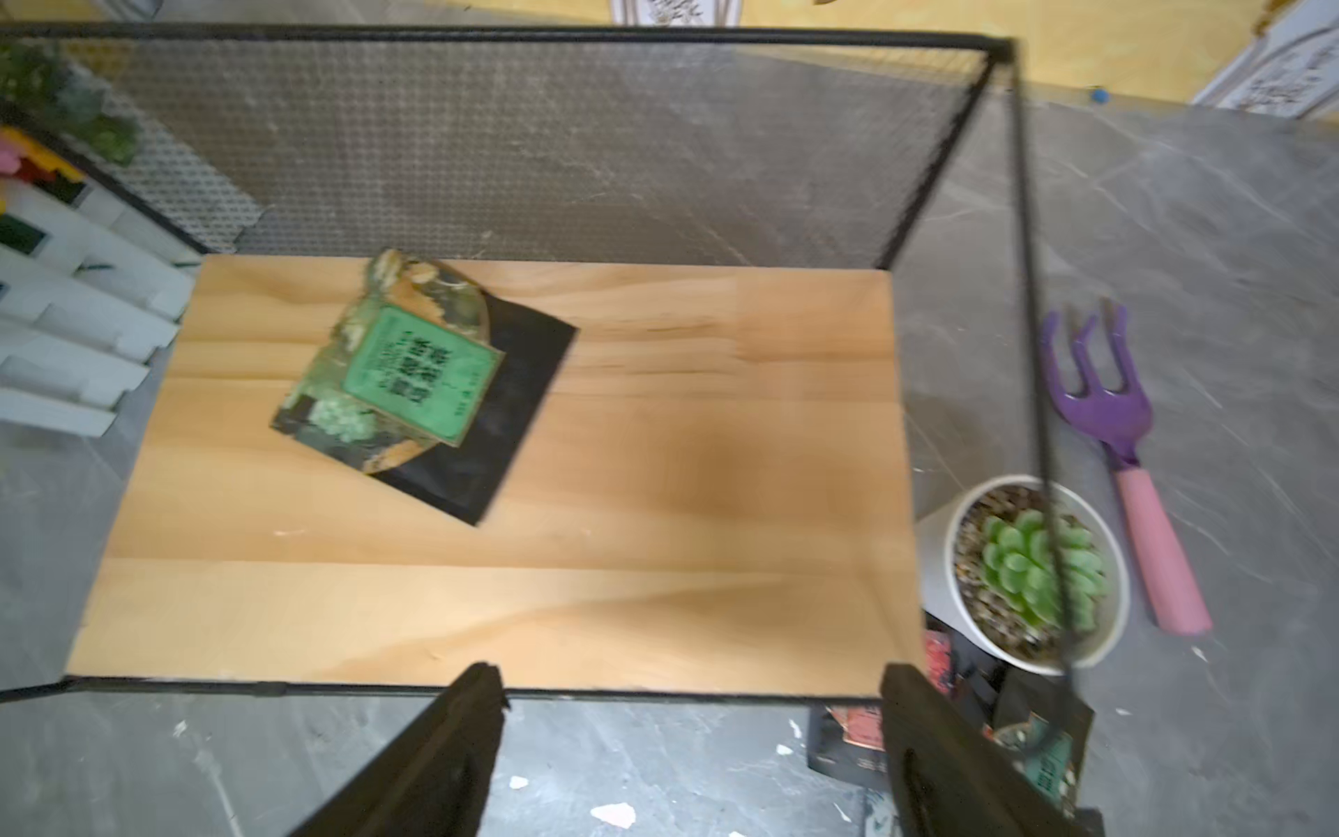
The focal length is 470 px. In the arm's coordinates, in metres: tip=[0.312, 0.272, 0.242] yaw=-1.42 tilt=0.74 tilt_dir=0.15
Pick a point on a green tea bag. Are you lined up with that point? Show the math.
Green tea bag: pixel (406, 363)
Spot straight below the gripper: (686, 639)
Offset right in the image ≈ -0.106 m
Offset up in the image ≈ 0.090 m
Image right, in the arm's axes = (cos(yaw), sin(yaw)) = (cos(-1.42), sin(-1.42)) = (0.150, -0.989)
Image up, in the arm's axes = (-sin(yaw), cos(yaw)) = (0.989, 0.150)
Move = offset right · image right + offset up · image up = -0.106 · (0.150, -0.989) + 0.090 · (0.989, 0.150) = (0.073, 0.118) m
New position = tip + move = (0.312, 0.272) + (0.073, 0.118) = (0.385, 0.390) m
Length of the move = √(0.073² + 0.118²) = 0.139 m
Lined up (within 0.02 m)? 0.139 ≥ 0.02, so no
